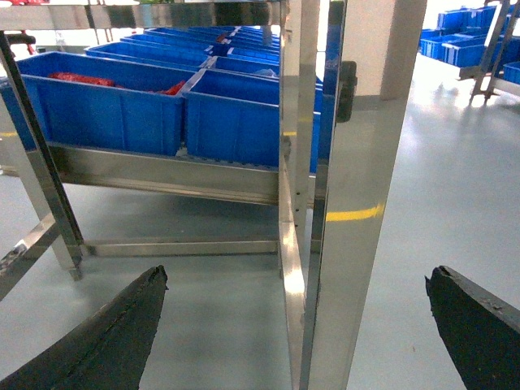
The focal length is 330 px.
the steel post at pixel x=357, y=244 horizontal side vs hand - right
approach-axis distance from the fingertips to the steel post at pixel x=357, y=244 - 9 cm
